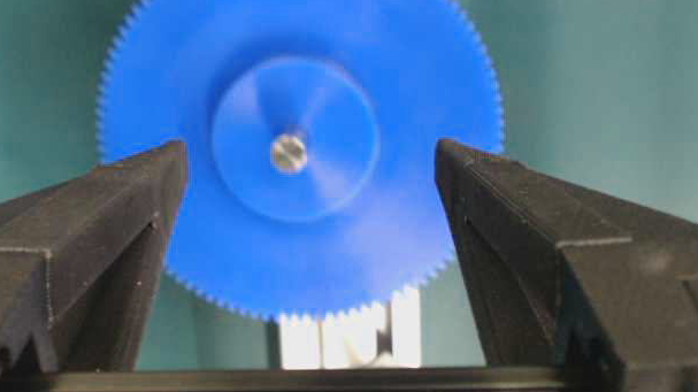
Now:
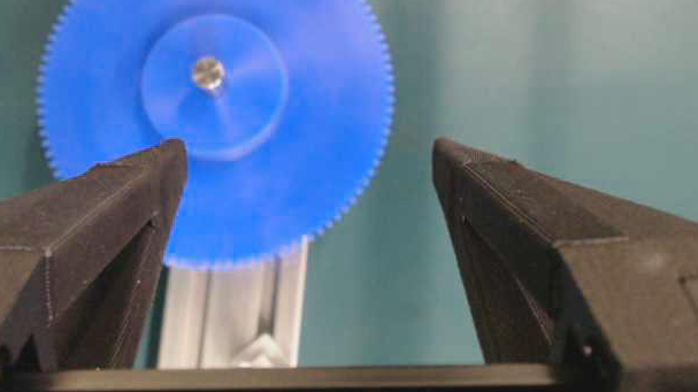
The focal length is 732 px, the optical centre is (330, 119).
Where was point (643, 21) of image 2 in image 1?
out of view
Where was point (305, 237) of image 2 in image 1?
[407, 286]
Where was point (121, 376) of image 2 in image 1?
on the gripper
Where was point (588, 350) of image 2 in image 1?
on the gripper
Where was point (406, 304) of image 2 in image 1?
hidden
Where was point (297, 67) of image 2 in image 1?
[387, 108]
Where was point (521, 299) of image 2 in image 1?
on the gripper
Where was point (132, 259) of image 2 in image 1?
on the gripper
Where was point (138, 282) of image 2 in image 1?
on the gripper
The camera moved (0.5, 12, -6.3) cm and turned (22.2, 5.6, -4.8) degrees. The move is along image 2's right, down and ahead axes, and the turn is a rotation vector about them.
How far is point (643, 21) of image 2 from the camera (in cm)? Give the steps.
Match in image 1: out of view, so can't triangulate
Depth ≈ 38.1 cm
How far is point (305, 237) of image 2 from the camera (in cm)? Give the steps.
Match in image 1: (407, 286)
Lens distortion: small
With the camera's turn undone = (407, 286) rotated by (-22.2, -5.6, 4.8) degrees = (312, 635)
Shift in y = 635 − 237 = 398 px
Pixels from centre = 635 − 119 = 516 px
Depth = (focal length × move down − pixels from centre × move ahead) / shift = (732 × 12 − 516 × (-6.3)) / 398 = (8784 − (-3250.8)) / 398 = 12034.8 / 398 = 30.2 cm
